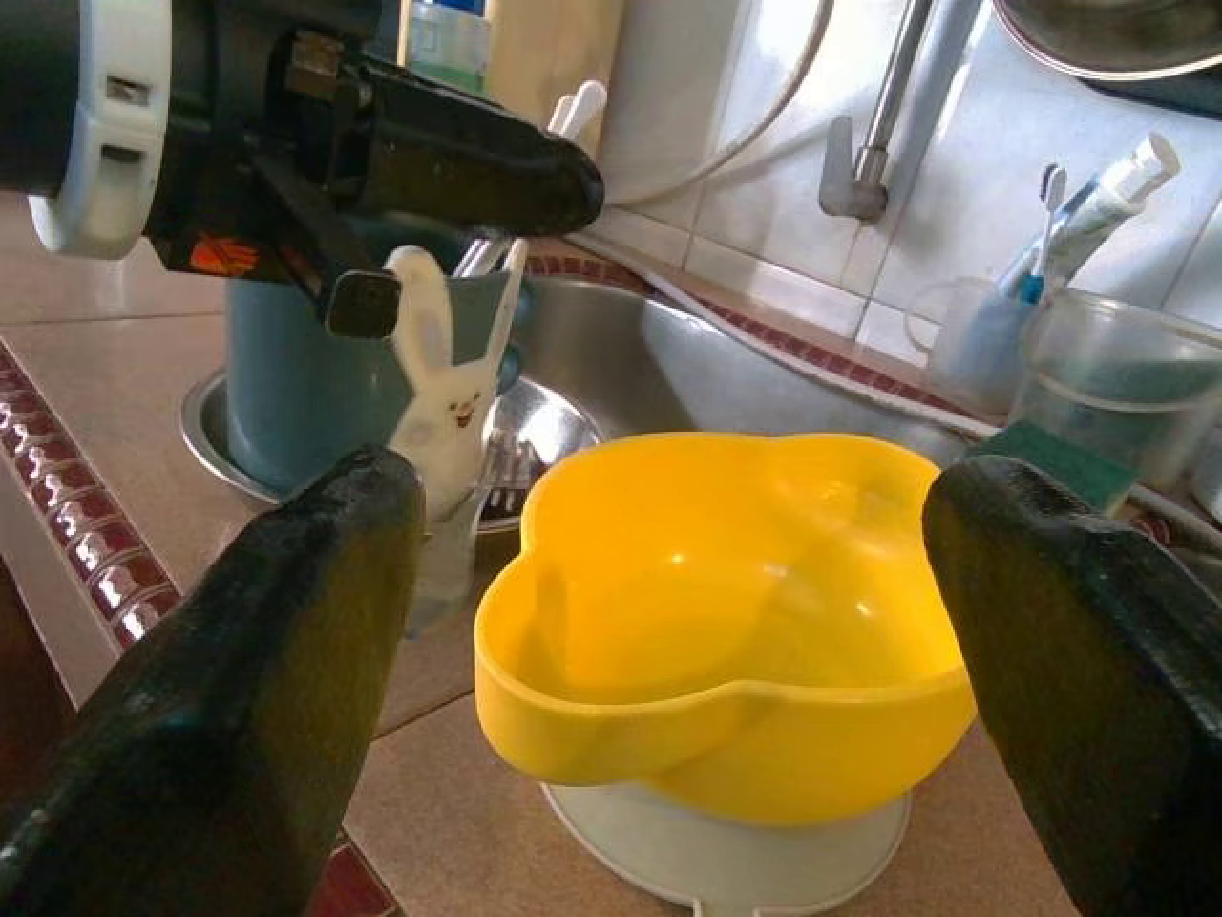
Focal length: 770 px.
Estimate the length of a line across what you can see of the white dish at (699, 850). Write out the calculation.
Real size ≈ 7.3 cm
Opposite edges: (583, 847), (890, 857)
Size in pixels = √((890 − 583)² + (857 − 847)²) = 307 px
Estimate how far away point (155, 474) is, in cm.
26.5
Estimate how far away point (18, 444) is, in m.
0.267
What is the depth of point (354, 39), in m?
0.147
